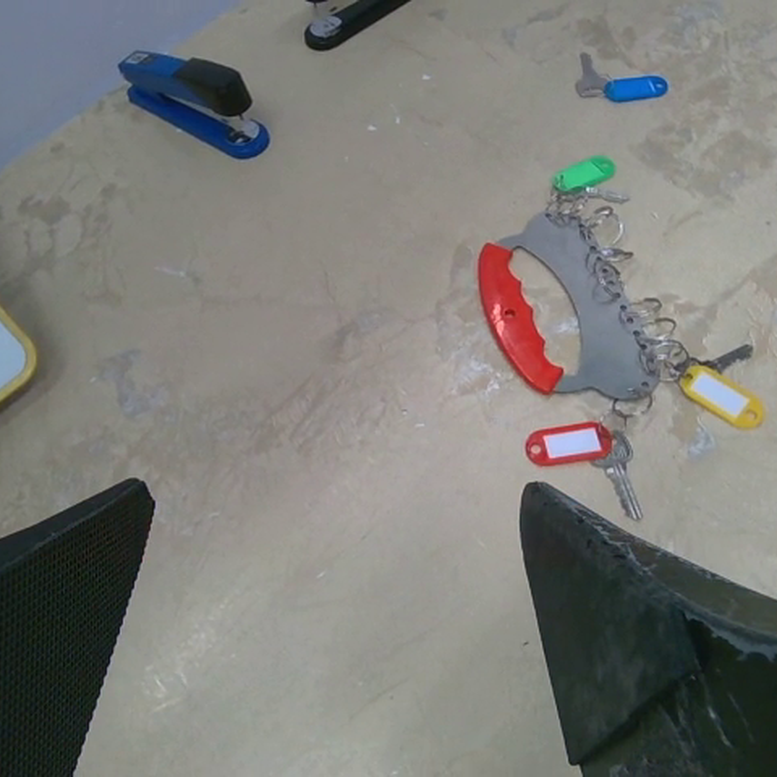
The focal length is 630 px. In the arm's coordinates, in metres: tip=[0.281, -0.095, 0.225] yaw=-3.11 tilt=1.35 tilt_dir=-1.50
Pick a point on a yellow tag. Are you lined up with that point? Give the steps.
Yellow tag: at (704, 384)
Going straight down, the gripper lands at: (410, 639)
Offset right in the image ~ 0.180 m
Offset up in the image ~ 0.135 m
Image right, in the arm's axes = (cos(yaw), sin(yaw)) = (cos(-3.11), sin(-3.11)) = (-1.000, -0.032)
Image up, in the arm's axes = (-sin(yaw), cos(yaw)) = (0.032, -1.000)
Move = offset right * image right + offset up * image up = 0.180 * (-1.000, -0.032) + 0.135 * (0.032, -1.000) = (-0.176, -0.141) m
Target = tip + move = (0.281, -0.095) + (-0.176, -0.141) = (0.105, -0.236) m
Length of the move = sqrt((-0.176)**2 + (-0.141)**2) = 0.226 m
Lined up (within 0.02 m)? 0.226 >= 0.02, so no
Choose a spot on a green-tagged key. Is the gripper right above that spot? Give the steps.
Green-tagged key: at (593, 170)
Going straight down, the gripper lands at: (410, 639)
Offset right in the image ~ 0.146 m
Offset up in the image ~ 0.314 m
Image right, in the arm's axes = (cos(yaw), sin(yaw)) = (cos(-3.11), sin(-3.11)) = (-1.000, -0.032)
Image up, in the arm's axes = (-sin(yaw), cos(yaw)) = (0.032, -1.000)
Move = offset right * image right + offset up * image up = 0.146 * (-1.000, -0.032) + 0.314 * (0.032, -1.000) = (-0.136, -0.319) m
Target = tip + move = (0.281, -0.095) + (-0.136, -0.319) = (0.145, -0.414) m
Length of the move = sqrt((-0.136)**2 + (-0.319)**2) = 0.347 m
Lined up (within 0.02 m)? 0.347 >= 0.02, so no
